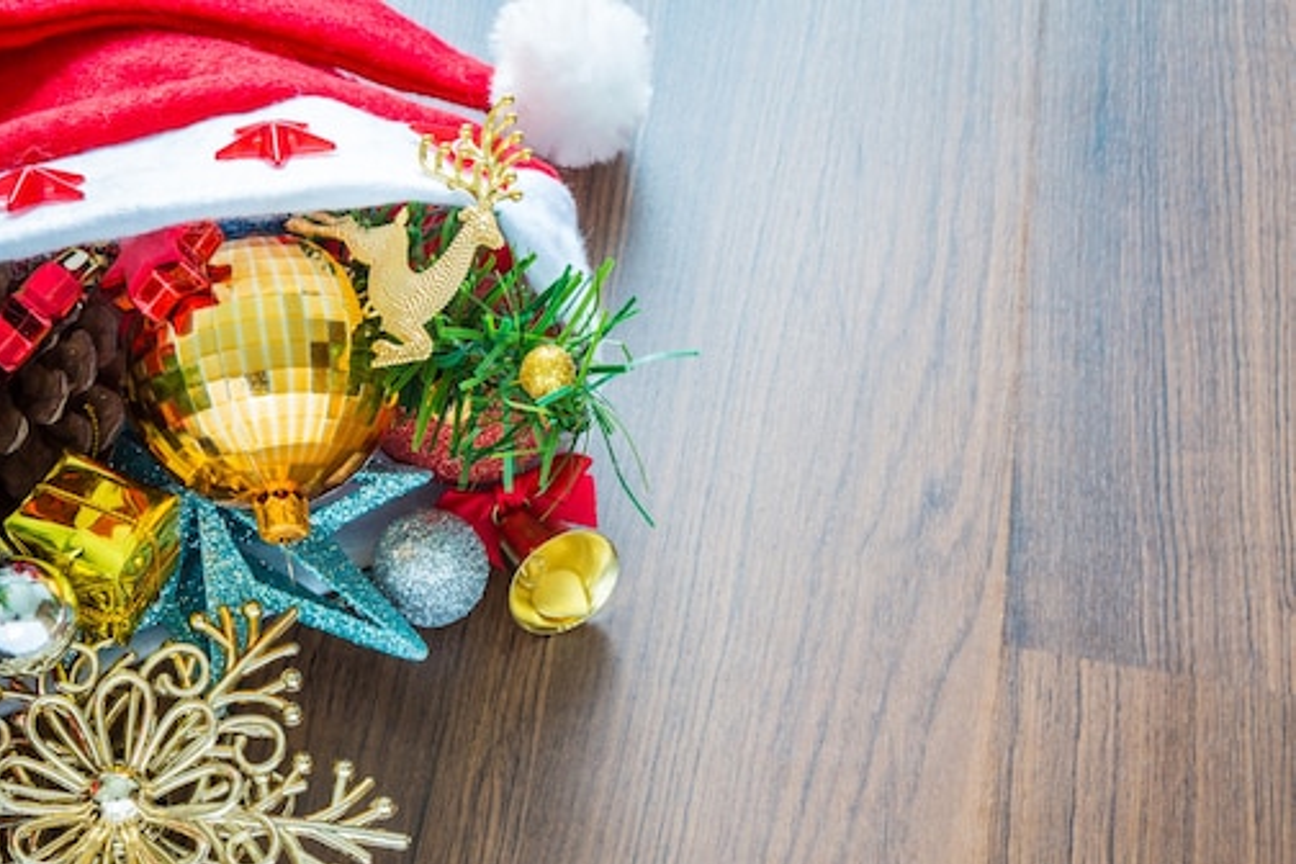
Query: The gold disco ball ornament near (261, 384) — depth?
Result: Approximately 0.532m
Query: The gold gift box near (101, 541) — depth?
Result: Approximately 0.541m
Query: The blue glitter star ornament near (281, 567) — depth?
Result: Approximately 0.594m
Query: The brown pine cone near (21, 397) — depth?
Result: Approximately 0.540m
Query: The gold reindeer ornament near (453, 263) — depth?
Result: Approximately 0.520m
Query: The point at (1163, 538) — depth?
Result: Approximately 0.634m
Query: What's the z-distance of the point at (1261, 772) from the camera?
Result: Approximately 0.619m
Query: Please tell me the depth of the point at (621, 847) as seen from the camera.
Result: Approximately 0.598m
